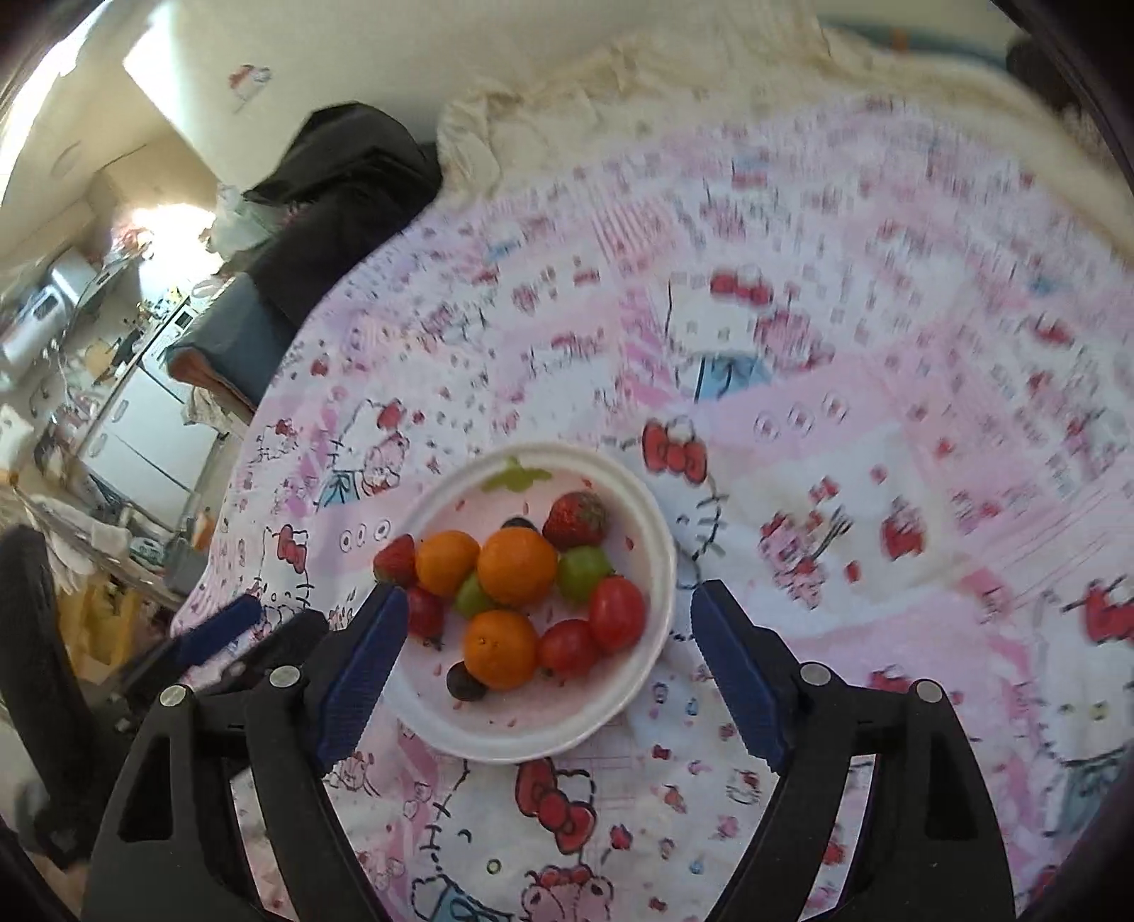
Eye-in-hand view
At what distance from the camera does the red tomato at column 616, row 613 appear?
202 millimetres
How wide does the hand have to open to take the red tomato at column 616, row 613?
28 millimetres
